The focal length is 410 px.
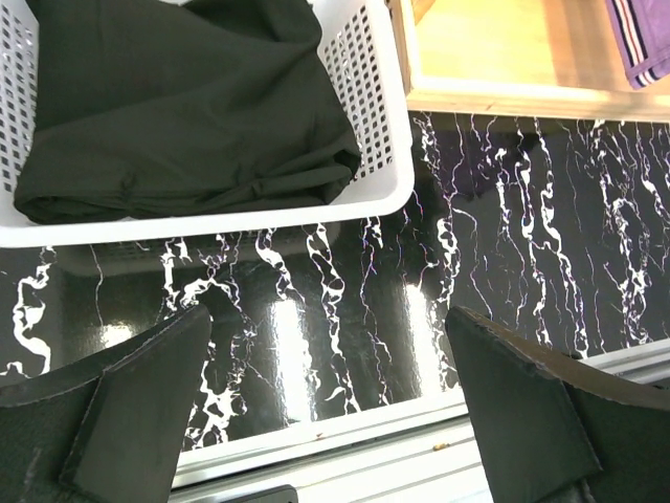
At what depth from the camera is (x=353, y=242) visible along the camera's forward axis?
46.0 centimetres

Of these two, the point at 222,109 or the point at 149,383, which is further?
the point at 222,109

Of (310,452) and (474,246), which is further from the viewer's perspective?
(474,246)

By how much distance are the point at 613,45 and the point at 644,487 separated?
79.6 cm

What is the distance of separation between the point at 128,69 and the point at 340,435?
396 millimetres

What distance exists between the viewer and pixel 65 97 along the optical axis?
33.0 cm

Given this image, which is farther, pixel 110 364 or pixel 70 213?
pixel 70 213

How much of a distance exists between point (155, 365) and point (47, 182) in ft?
0.852

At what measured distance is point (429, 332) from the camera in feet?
1.559

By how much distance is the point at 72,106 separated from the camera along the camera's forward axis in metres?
0.329

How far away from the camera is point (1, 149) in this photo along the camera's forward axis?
308 mm

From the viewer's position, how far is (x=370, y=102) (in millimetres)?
405

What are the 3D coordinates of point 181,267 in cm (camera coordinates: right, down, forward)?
(-15.1, 1.2, 39.8)

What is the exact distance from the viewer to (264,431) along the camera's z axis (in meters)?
0.402

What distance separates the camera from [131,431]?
96 millimetres

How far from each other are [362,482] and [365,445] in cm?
3.7

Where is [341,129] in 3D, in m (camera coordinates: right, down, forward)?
(0.005, -0.124, 0.402)

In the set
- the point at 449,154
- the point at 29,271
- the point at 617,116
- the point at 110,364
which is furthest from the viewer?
the point at 617,116

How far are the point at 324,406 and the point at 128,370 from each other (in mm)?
358

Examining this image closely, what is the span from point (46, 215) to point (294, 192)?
0.194m

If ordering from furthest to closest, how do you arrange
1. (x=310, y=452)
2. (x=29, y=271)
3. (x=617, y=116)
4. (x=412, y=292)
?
(x=617, y=116)
(x=412, y=292)
(x=310, y=452)
(x=29, y=271)

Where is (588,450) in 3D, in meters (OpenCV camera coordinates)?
(0.046, 0.035, 0.073)

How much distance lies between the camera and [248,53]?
357 millimetres
